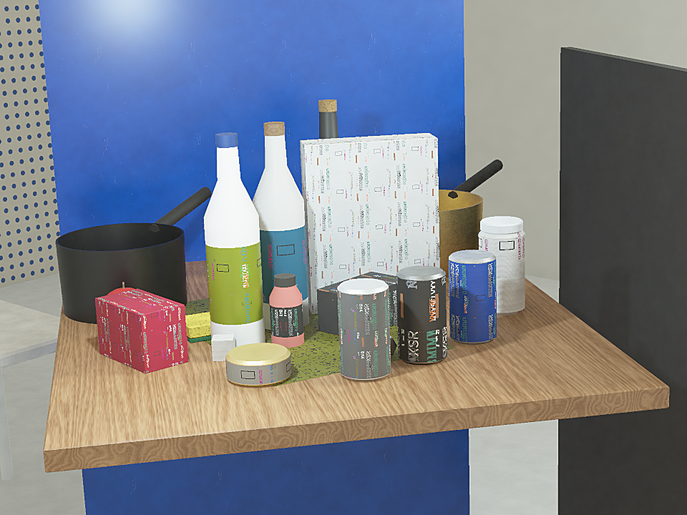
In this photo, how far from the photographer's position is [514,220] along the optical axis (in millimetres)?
1848

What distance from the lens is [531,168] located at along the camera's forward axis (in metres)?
4.723

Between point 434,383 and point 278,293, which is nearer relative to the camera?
point 434,383

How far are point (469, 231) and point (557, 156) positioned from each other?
2.629m

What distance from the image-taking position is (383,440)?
2520 mm

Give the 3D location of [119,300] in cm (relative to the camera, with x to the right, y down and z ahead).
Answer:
(-30.9, 6.0, 171.0)

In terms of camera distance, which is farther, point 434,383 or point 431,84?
point 431,84

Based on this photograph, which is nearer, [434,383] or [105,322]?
[434,383]

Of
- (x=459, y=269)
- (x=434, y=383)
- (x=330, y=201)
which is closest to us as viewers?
(x=434, y=383)

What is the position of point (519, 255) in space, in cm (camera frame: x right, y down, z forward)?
(26.0, -0.3, 183.9)

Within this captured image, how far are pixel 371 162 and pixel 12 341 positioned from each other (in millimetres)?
1152

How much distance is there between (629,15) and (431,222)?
2684mm

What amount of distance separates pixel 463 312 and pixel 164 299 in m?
0.412

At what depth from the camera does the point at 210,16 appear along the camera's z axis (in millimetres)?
2264

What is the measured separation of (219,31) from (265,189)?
58.9 cm

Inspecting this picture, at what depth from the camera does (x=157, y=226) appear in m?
2.035

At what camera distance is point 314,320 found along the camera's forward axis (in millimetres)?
1871

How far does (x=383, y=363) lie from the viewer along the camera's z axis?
159.5 cm

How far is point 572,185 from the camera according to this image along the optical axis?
230.3 cm

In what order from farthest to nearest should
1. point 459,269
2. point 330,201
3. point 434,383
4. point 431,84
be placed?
point 431,84
point 330,201
point 459,269
point 434,383

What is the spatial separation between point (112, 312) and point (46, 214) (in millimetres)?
3475

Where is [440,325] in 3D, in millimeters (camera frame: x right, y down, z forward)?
(128, 90, 1643)

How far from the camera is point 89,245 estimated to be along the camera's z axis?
6.661 ft
